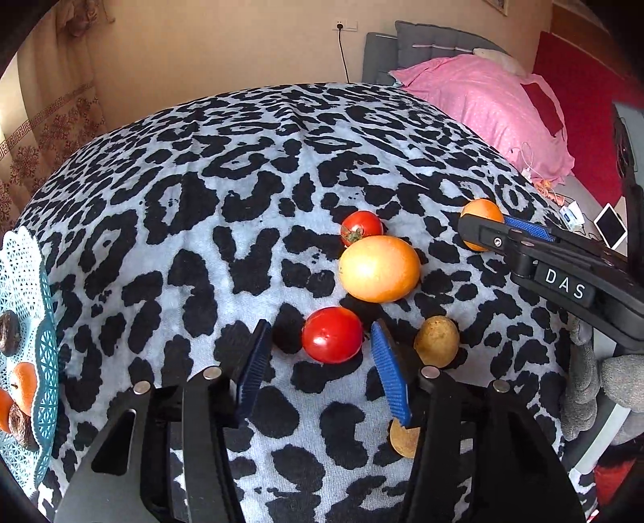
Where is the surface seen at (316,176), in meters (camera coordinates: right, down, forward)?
(-0.003, -0.073, 0.197)

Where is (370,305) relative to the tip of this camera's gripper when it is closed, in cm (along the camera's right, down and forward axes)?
(3.0, -1.1, 0.9)

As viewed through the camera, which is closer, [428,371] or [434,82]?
[428,371]

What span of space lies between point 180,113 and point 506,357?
0.47 metres

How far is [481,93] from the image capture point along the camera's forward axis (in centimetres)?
74.7

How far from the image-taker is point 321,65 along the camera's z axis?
1.17 meters

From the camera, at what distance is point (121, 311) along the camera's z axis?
12.1 centimetres

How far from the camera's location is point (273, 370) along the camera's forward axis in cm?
11.7

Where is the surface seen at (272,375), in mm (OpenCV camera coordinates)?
(-24, 56, 115)

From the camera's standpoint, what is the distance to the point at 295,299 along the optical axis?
0.14m

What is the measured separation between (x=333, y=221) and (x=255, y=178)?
7.6cm

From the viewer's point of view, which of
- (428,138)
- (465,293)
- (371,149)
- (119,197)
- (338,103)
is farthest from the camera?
(338,103)

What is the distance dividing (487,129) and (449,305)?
3.559ft

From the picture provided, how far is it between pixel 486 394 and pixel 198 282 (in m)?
0.16

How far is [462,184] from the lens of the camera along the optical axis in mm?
217

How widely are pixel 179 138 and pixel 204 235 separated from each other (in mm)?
181

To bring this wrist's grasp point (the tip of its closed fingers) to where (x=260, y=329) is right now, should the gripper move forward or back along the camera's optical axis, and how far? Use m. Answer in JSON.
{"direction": "back", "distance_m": 0.023}

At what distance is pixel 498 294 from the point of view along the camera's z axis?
0.483 feet

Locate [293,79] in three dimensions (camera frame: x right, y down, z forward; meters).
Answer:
(-0.159, -1.122, 1.197)

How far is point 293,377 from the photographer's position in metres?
0.12

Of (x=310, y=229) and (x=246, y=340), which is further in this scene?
(x=310, y=229)

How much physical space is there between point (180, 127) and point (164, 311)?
0.26 meters

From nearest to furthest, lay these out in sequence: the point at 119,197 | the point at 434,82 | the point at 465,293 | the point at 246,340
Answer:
the point at 246,340 < the point at 465,293 < the point at 119,197 < the point at 434,82

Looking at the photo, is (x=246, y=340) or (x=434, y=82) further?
(x=434, y=82)

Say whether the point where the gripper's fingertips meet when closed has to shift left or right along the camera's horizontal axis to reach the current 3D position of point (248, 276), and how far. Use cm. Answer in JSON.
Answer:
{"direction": "left", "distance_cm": 4.3}

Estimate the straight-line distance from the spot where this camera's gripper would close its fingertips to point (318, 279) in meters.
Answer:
0.03

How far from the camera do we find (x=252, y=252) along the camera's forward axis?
0.15 m
